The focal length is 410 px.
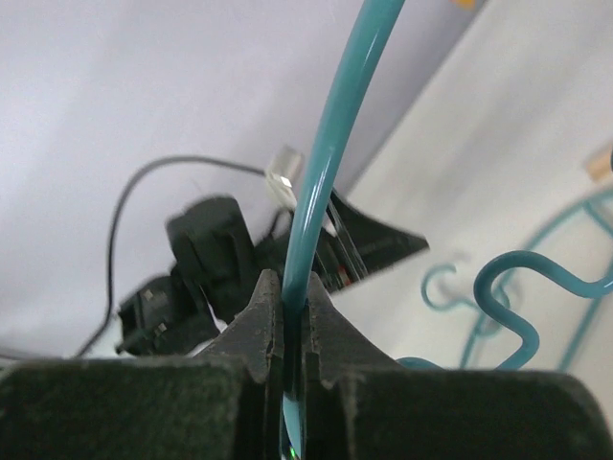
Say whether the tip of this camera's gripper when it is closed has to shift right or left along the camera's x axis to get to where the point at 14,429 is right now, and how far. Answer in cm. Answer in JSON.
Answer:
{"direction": "left", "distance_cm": 1.7}

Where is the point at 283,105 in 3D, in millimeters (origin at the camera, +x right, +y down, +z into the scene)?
(-40, -213, 707)

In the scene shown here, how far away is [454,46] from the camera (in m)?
0.752

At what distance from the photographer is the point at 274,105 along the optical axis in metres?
0.700

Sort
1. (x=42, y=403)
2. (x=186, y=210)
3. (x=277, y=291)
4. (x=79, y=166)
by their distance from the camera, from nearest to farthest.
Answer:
(x=42, y=403) < (x=277, y=291) < (x=186, y=210) < (x=79, y=166)

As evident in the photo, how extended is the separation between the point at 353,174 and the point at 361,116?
4.38 inches

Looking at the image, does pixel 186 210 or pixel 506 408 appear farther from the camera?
pixel 186 210

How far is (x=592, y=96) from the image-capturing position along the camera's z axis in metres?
0.517

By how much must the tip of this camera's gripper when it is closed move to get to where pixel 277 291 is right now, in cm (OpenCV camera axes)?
(-0.4, 0.1, -3.2)

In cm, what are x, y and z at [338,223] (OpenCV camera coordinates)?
(3.0, -0.6, 38.5)

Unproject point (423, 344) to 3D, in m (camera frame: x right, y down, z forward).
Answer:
(0.151, 0.148, 0.535)

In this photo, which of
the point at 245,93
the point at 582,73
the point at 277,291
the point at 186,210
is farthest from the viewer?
the point at 245,93

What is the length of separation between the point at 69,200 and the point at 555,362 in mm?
672

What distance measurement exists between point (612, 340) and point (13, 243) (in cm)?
77.4

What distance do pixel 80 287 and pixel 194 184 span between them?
26.0 cm

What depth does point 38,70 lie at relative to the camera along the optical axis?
532 millimetres

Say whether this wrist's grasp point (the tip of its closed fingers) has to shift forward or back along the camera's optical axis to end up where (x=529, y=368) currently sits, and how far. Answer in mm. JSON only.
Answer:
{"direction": "back", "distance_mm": 115}

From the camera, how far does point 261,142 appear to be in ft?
2.359

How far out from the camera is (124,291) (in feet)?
2.390

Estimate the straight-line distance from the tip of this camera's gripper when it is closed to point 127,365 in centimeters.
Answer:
11.7

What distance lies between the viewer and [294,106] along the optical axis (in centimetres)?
71.8

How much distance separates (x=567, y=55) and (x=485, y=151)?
16.4 centimetres

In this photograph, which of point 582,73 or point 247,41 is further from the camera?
point 247,41

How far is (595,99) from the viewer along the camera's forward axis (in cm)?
51.3

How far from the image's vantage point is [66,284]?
0.674m

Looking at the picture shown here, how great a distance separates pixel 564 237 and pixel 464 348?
172 mm
